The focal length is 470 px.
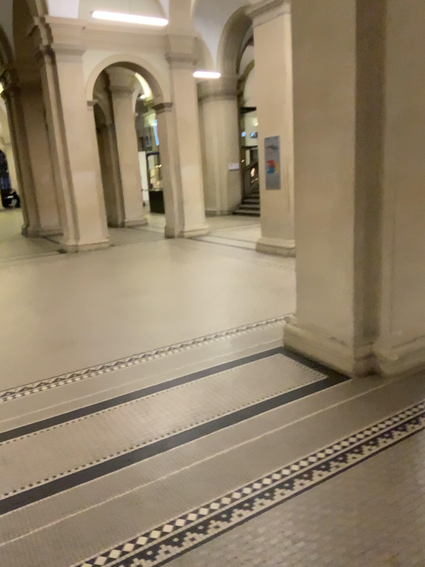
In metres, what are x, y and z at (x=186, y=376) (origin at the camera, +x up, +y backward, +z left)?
(-0.77, -3.61, 0.20)

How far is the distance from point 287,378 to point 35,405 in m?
1.83

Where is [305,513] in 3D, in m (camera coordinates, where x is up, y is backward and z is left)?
(-1.07, -2.10, -0.42)

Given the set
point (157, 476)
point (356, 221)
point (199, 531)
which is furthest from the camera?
point (356, 221)

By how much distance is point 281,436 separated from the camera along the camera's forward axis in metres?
2.72

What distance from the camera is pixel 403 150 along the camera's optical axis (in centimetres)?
315

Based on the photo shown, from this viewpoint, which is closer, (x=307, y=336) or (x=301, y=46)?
(x=301, y=46)

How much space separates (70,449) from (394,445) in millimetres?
1842

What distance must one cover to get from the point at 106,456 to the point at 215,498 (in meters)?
0.73

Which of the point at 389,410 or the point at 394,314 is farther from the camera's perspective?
the point at 394,314

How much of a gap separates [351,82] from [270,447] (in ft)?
7.98

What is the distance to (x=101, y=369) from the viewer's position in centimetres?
383

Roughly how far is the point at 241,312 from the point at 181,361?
1.27m

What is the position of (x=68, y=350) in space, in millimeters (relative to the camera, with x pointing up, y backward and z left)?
(-669, -4289, 1317)

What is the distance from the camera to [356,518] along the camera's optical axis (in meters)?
2.06

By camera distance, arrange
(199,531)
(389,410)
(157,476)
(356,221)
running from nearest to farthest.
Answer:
(199,531) → (157,476) → (389,410) → (356,221)

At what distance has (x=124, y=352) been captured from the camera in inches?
164

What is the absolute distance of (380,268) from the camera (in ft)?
11.1

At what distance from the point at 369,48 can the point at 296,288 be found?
1.83 metres

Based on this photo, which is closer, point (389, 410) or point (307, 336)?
point (389, 410)

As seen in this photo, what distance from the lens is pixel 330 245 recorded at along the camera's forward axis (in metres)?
3.56

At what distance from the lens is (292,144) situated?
12.2 ft

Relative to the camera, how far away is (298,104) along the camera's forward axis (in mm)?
3582
